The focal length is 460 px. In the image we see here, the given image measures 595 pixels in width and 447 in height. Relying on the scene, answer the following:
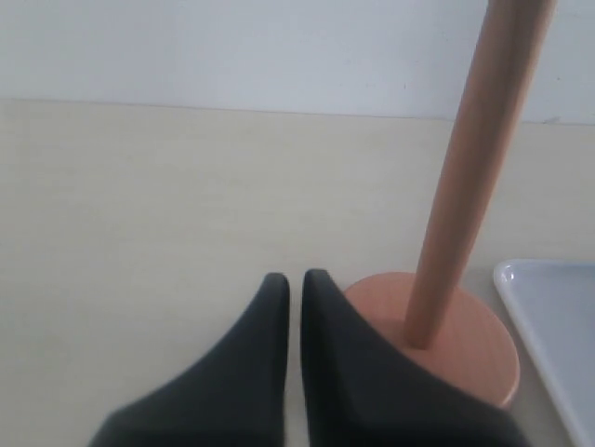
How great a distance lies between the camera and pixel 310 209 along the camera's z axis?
476 mm

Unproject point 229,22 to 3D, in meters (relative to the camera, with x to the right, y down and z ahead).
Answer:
(-0.089, -0.240, 0.616)

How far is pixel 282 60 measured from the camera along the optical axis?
640 mm

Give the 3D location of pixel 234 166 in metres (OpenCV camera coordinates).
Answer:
(-0.073, -0.044, 0.548)

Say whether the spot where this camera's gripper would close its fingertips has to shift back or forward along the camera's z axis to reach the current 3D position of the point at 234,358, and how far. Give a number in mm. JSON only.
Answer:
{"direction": "back", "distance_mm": 45}

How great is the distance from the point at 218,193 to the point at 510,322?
0.304m

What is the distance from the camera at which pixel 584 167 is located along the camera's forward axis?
572 millimetres

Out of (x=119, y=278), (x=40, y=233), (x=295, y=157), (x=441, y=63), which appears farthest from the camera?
(x=441, y=63)

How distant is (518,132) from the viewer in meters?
0.650

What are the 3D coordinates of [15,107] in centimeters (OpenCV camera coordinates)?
(-40.5, -13.7, 66.8)

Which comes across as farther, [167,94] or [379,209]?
[167,94]

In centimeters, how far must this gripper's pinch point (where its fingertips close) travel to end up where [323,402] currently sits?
4.2

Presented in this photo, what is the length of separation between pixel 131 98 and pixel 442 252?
0.591 m

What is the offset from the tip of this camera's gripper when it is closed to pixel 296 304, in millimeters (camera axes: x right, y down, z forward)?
(-1, 50, 249)

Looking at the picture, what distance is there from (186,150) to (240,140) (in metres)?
0.073

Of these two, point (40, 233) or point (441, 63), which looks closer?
point (40, 233)

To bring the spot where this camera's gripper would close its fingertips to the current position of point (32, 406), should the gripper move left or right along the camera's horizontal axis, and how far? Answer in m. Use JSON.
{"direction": "left", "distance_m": 0.165}

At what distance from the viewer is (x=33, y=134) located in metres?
0.599

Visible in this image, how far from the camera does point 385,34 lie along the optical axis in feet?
2.017

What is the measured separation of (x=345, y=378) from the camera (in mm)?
67

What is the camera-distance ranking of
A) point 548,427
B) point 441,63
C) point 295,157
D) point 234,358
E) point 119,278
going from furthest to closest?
point 441,63, point 295,157, point 119,278, point 548,427, point 234,358

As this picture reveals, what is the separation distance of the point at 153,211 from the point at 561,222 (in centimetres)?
41.4

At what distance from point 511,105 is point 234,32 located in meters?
0.518

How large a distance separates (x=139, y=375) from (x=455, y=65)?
55.0cm

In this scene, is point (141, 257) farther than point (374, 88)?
No

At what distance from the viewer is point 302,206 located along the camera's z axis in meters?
0.481

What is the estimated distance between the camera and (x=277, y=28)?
617mm
